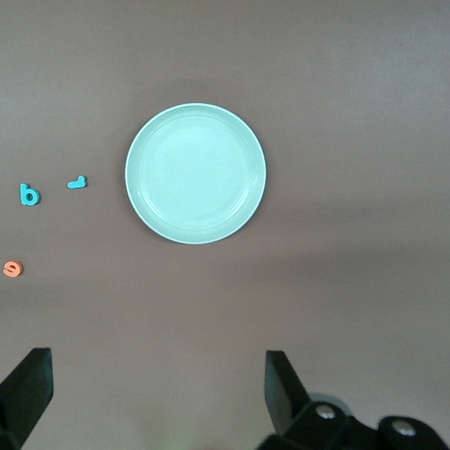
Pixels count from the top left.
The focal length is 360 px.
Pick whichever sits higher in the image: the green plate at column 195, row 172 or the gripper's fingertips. The green plate at column 195, row 172 is higher in the image.
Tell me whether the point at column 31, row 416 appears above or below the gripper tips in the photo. In the photo, the point at column 31, row 416 is below the gripper tips.
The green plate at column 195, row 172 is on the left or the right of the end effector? Right, I think.
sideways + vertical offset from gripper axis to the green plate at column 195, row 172 It's 1.1 inches to the right and 3.7 inches up in the gripper's frame.
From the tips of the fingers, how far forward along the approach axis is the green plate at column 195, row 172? 15.0 inches in the pointing direction.
